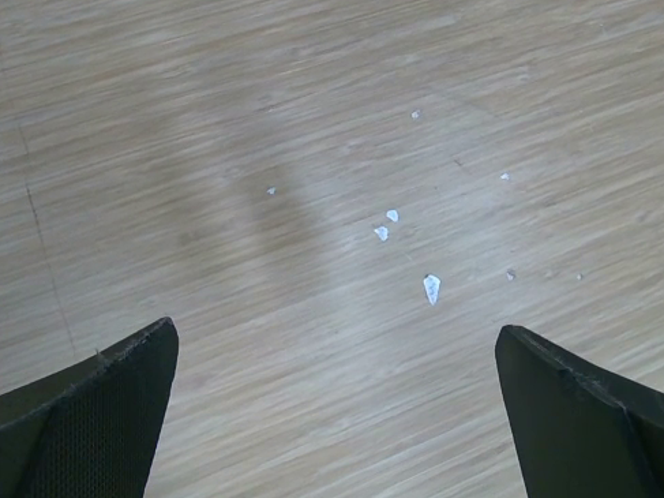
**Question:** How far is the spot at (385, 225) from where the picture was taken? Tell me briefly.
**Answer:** Somewhere near 27 cm.

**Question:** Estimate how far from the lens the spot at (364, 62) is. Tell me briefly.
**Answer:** 26 cm or so.

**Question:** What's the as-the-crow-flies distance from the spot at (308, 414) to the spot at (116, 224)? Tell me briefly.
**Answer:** Somewhere around 13 cm.

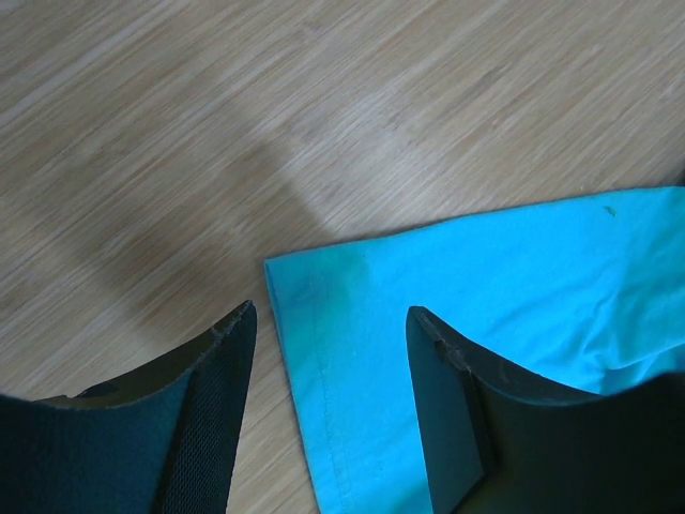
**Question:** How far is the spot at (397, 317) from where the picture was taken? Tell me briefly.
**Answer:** Somewhere near 19 cm.

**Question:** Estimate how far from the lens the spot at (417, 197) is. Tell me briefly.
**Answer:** 18 cm or so.

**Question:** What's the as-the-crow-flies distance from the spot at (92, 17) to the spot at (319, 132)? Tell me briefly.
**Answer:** Somewhere around 8 cm.

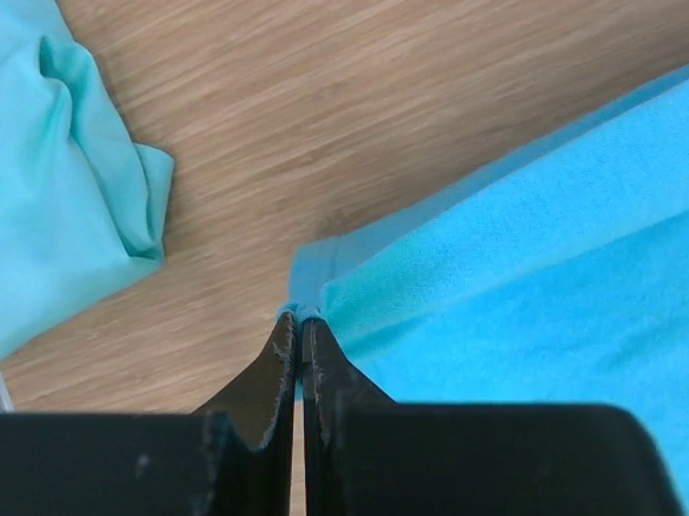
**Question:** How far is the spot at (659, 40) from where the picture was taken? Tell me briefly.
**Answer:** Somewhere near 24 cm.

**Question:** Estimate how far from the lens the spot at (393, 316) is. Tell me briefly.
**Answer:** 17 cm or so.

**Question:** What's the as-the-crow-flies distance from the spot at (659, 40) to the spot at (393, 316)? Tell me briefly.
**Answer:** Somewhere around 18 cm.

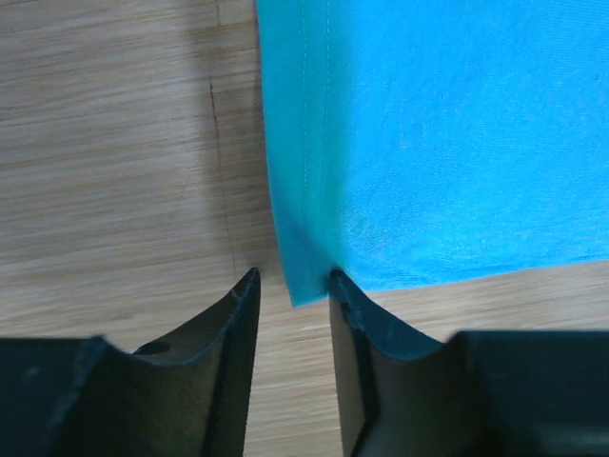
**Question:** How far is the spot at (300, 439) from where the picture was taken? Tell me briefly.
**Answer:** Somewhere near 25 cm.

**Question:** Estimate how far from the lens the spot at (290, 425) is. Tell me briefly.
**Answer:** 24 cm or so.

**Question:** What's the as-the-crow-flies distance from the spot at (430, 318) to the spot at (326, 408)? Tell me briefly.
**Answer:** Somewhere around 10 cm.

